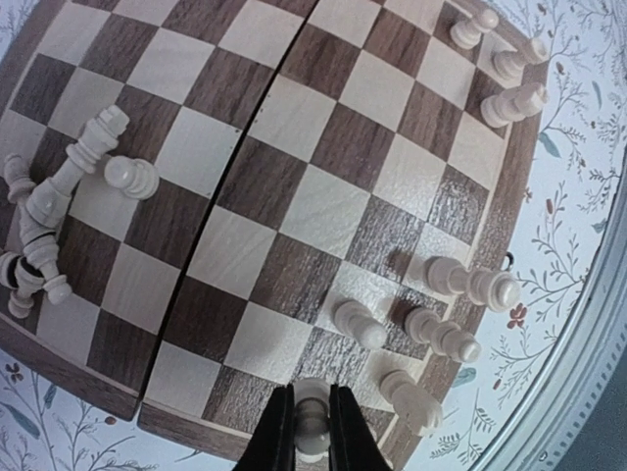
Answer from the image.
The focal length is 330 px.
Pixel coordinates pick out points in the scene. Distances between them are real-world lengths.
### How far is the point at (393,399) from the point at (169,236)?
Approximately 11.8cm

### ok so the point at (447,241) and the point at (585,359), which one is further away from the camera in this shot
The point at (585,359)

### If I'm looking through this camera, how far away is the point at (152,265)?
Approximately 12.5cm

### What is the distance between the camera and the point at (393,399)?
Approximately 13.3cm

### Based on this photo, what's the distance between the point at (152,265) and the point at (447,241)?
Approximately 13.1cm

### What's the z-distance of the point at (169,236) from the camera?
Approximately 12.6cm

### For this image, determine the depth of the point at (162,182).
Approximately 12.5cm

### Depth to the point at (319,237), please.
Approximately 13.7cm

